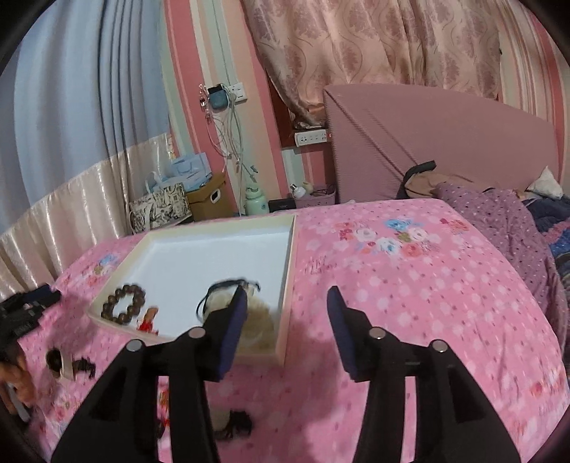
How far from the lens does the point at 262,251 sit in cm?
34.6

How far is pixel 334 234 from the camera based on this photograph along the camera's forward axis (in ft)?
1.10

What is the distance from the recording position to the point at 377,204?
403mm

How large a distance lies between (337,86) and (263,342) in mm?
938

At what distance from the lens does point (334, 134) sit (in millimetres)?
815

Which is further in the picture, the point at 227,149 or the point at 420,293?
the point at 227,149

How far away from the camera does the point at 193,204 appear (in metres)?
0.85

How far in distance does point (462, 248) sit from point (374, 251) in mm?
149

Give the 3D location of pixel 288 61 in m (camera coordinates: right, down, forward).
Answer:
(0.013, -0.723, 0.711)

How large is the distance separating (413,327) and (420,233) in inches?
6.86

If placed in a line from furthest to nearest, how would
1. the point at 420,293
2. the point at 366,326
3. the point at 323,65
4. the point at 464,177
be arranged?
the point at 464,177
the point at 323,65
the point at 420,293
the point at 366,326

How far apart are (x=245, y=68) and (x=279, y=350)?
1049 millimetres

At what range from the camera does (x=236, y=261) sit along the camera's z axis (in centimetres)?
33.5

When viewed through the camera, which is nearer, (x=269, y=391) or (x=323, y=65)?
(x=269, y=391)

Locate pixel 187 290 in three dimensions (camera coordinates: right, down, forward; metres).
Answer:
(-0.147, 0.085, 0.298)

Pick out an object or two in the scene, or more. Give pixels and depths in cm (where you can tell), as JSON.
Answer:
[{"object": "pink bedspread", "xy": [410, 285], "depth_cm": 22.5}, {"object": "small red charm", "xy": [148, 322], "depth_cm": 24.3}, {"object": "purple blanket", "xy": [499, 221]}, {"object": "brown band", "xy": [57, 360]}, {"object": "shallow white box", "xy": [285, 285]}, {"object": "brown bead bracelet", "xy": [123, 303]}]

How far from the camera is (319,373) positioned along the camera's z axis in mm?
169

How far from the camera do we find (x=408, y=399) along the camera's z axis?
0.12m
